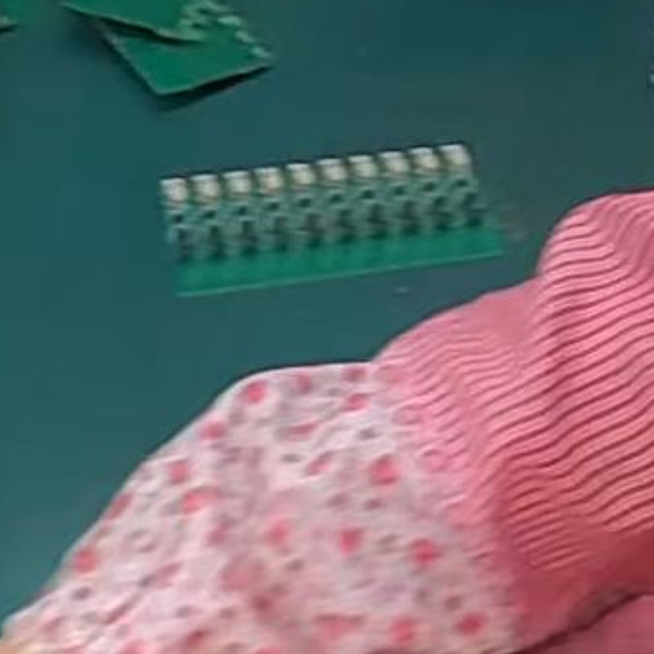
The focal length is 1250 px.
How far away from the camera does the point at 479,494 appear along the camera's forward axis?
34.8cm

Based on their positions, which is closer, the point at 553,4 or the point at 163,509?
the point at 163,509

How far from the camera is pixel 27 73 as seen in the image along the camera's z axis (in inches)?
23.15

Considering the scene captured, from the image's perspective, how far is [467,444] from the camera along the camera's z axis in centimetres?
35.7

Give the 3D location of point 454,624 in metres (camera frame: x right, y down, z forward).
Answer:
(0.036, 0.085, 0.362)

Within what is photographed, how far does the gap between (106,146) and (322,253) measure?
0.385 feet

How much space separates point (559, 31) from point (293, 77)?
13.9cm

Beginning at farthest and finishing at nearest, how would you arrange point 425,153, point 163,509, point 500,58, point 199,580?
1. point 500,58
2. point 425,153
3. point 163,509
4. point 199,580

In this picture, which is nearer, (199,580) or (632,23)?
(199,580)

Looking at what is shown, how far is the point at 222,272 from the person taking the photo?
52.4 cm

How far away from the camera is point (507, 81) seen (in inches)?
24.02

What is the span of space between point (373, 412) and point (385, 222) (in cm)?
19.4

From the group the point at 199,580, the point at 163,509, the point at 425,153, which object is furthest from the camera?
the point at 425,153

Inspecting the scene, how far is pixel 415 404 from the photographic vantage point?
36.6 cm

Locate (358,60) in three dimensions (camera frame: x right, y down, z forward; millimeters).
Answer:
(15, -131, 618)

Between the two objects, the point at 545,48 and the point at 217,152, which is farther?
the point at 545,48

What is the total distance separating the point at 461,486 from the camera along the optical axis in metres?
0.352

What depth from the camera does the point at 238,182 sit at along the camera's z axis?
0.547 metres

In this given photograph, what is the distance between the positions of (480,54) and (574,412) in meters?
0.311

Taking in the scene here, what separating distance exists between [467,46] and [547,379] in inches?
12.24

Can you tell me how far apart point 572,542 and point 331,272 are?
198 mm

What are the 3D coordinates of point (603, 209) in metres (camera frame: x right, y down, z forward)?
(0.081, -0.035, 0.377)

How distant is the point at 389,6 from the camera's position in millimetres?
642
